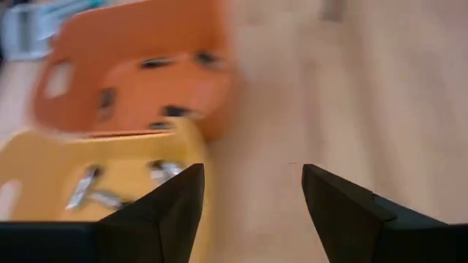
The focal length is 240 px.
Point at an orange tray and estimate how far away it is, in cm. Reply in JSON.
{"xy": [124, 86], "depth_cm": 31.2}
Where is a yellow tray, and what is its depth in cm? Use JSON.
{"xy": [44, 163], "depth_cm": 24.1}
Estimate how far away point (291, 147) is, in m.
0.237
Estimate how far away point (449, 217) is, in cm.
18.8
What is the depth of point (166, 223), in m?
0.061
